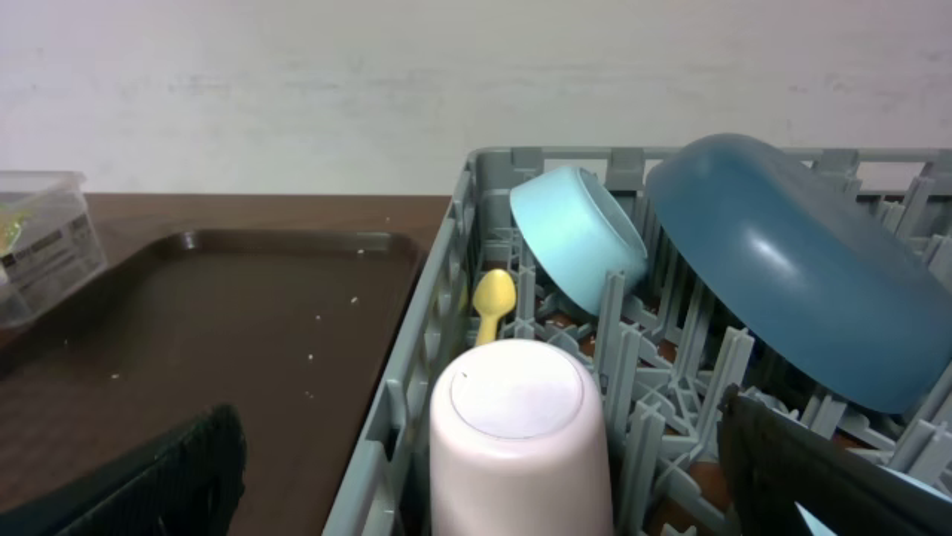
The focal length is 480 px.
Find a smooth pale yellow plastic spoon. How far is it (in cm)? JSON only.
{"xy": [494, 297], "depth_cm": 37.1}
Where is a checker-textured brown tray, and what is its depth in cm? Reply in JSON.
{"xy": [243, 319], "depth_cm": 40.8}
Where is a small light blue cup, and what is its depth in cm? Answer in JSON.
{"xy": [580, 233], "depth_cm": 31.3}
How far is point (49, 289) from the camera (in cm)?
42.6
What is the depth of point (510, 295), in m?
0.37
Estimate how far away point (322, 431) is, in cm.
29.9
